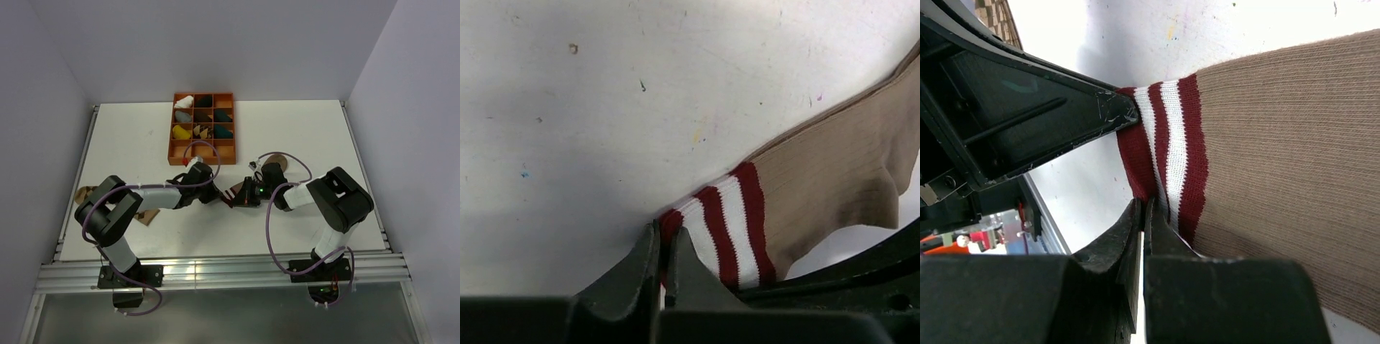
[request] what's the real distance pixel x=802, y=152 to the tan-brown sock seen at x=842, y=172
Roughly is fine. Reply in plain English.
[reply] roughly 4 centimeters
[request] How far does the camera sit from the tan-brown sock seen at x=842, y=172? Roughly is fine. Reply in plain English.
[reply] About 22 centimeters from the camera.
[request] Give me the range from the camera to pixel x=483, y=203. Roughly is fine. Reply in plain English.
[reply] I'd say 11 centimeters.
